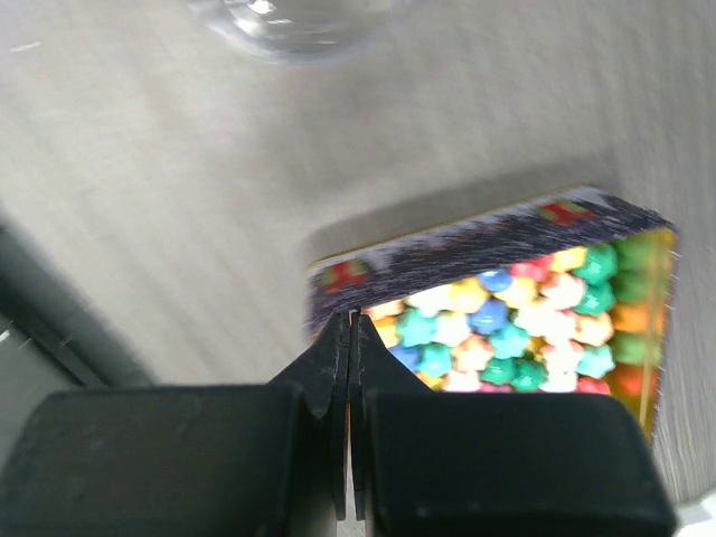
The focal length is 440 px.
* **the spot at column 464, row 56 observed depth:** 20 cm
* **camera range to the tin located at column 448, row 263:** 20 cm
* **the spot at column 357, row 269 z distance from camera:** 22 cm
